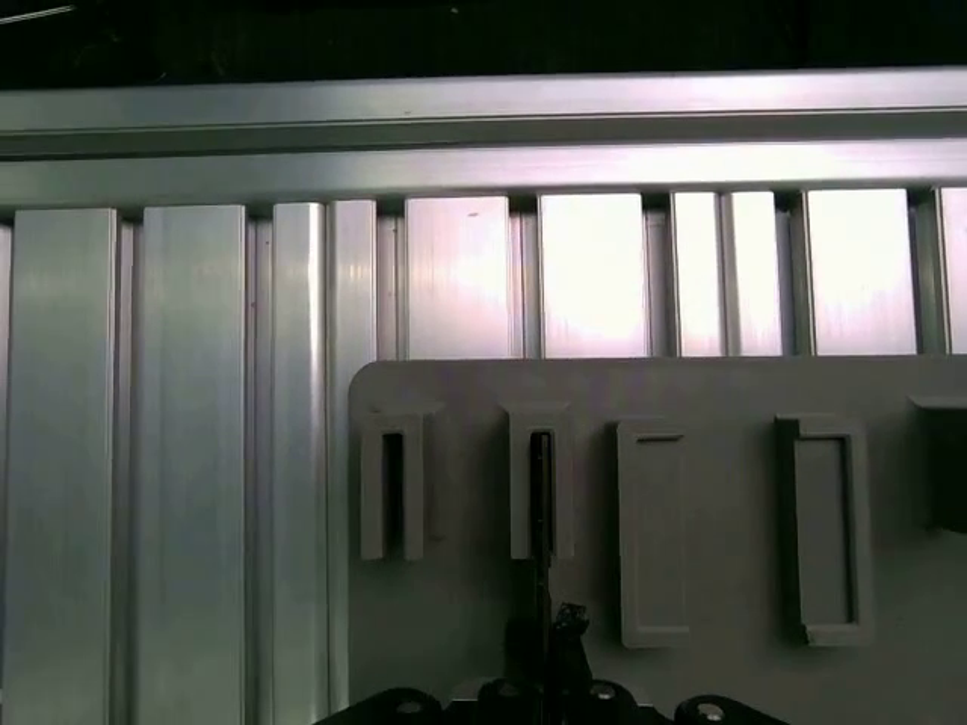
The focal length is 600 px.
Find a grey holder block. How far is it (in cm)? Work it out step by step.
Location: (824, 467)
Edges: (821, 415), (833, 646)
Span in pixels = √((833 − 821)² + (646 − 415)²) = 231 px
True span ≈ 6.0 cm
Depth = focal length × true span / span in pixels = 600 × 6.0 / 231 = 15.6 cm
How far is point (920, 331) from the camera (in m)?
0.176
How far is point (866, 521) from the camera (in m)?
0.155
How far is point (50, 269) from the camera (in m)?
0.176
